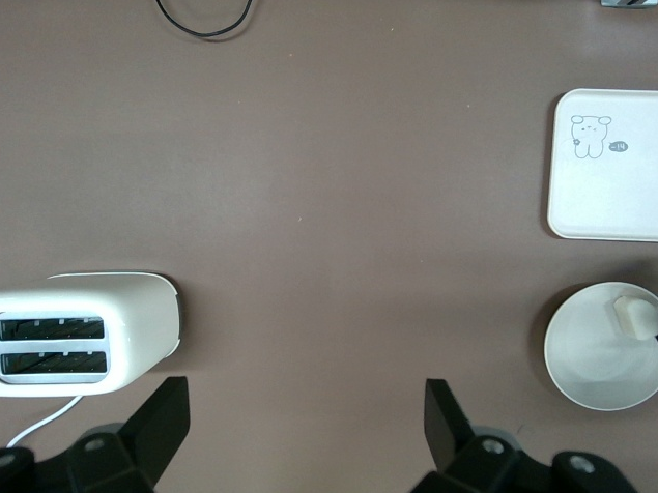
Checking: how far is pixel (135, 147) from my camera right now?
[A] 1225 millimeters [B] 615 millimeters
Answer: B
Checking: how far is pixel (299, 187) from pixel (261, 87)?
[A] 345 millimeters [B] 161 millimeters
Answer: B
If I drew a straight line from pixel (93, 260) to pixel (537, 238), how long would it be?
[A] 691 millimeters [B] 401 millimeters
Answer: A
